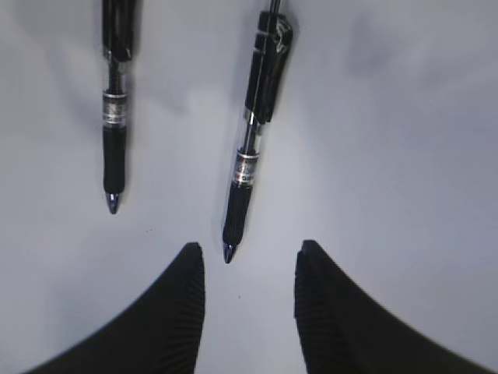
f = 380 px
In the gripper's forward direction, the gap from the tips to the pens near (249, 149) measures 77 mm.
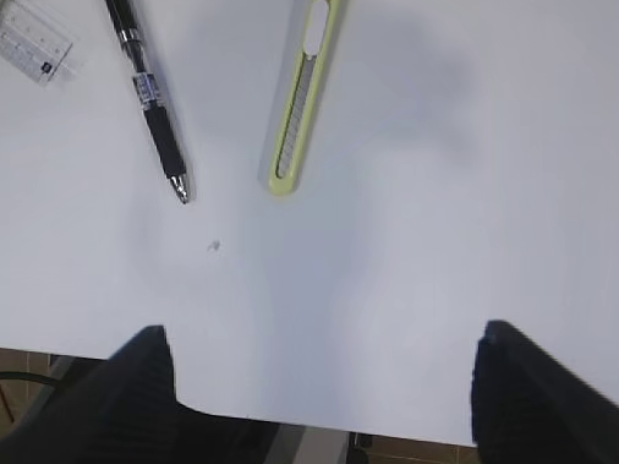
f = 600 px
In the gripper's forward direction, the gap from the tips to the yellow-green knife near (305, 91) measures 214 mm.
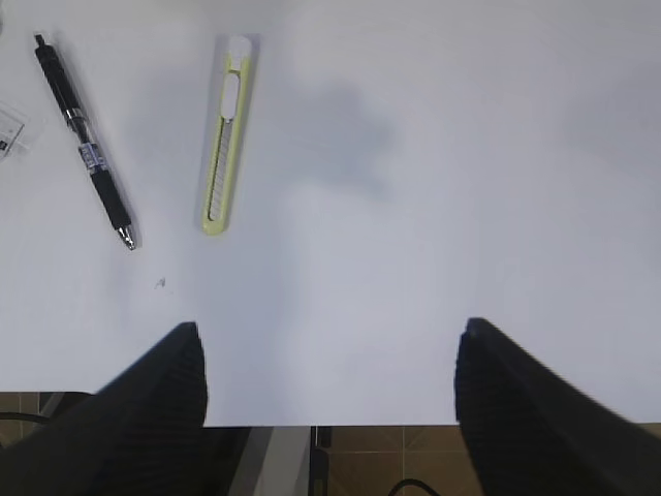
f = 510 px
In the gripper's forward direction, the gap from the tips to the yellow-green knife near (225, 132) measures 223 mm.
